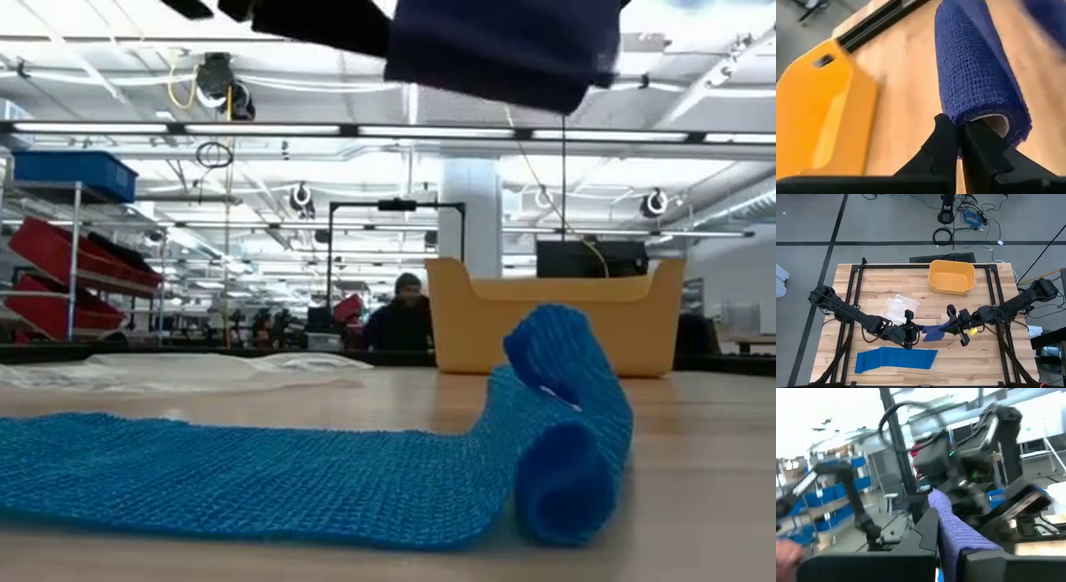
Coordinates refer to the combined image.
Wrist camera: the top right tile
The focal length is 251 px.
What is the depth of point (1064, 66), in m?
0.297
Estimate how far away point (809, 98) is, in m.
0.531
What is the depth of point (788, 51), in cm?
368.5
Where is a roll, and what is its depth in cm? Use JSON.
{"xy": [976, 72], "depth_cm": 10.5}
